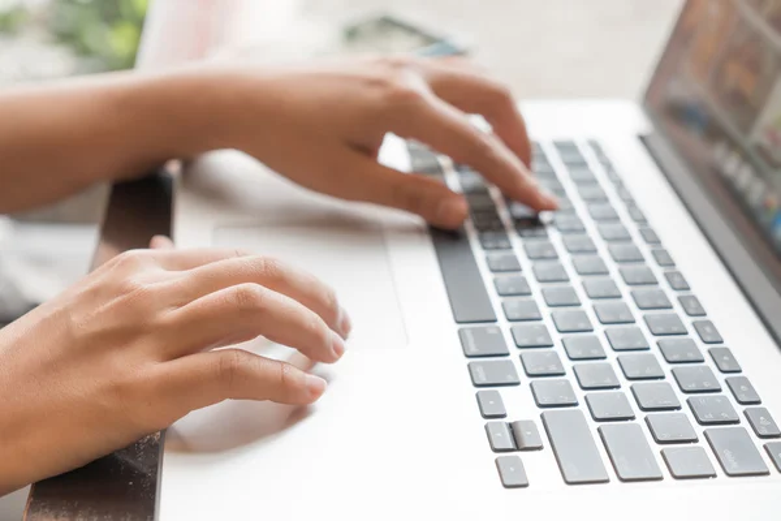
Looking through the camera, the laptop trackpad is about 55.4 cm away.
